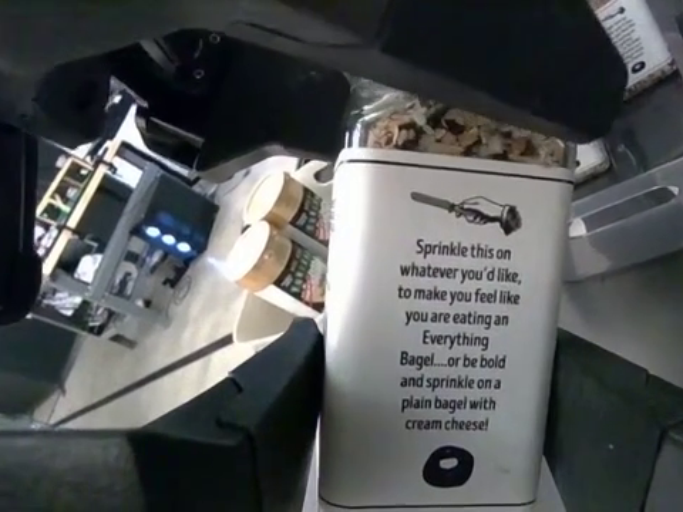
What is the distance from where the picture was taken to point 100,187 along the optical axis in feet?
10.955

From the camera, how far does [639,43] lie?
0.278 meters

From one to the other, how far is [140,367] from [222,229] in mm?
1162

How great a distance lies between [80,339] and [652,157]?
5172 mm

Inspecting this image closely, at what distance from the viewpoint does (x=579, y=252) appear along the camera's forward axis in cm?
25.3

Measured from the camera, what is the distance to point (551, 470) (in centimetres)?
8.6

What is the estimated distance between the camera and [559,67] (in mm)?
62

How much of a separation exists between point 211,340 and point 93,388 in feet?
6.410

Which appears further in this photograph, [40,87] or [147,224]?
[147,224]

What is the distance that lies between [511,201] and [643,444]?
0.041 m

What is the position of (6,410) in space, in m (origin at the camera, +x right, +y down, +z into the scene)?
(-2.896, 1.340, 4.181)

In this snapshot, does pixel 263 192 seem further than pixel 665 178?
Yes

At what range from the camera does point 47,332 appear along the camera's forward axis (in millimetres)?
4332

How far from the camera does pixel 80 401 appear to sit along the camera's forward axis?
4.128 m

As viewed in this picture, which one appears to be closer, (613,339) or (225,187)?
(613,339)

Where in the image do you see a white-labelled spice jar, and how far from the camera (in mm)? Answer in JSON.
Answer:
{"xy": [447, 305], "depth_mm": 79}

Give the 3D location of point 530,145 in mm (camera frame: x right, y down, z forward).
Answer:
(33, -19, 77)

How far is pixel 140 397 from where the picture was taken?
3160 mm
